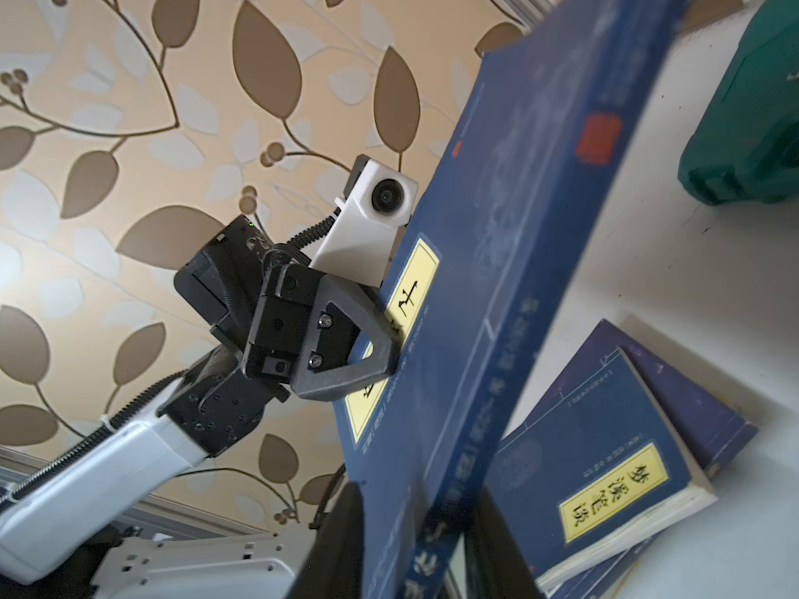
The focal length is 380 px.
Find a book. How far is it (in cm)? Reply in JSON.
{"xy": [595, 474], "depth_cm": 28.6}
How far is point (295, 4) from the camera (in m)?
0.568
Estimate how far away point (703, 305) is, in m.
0.323
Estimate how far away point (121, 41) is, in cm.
52.3
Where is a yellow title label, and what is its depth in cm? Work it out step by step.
Location: (640, 474)
Endpoints: (563, 525), (661, 459)
Span in pixels = sqrt((661 - 563)**2 + (525 - 459)**2) = 118 px
Physical span ~ 8.6 cm
Distance = focal length * physical span / span in pixels = 380 * 8.6 / 118 = 27.7 cm
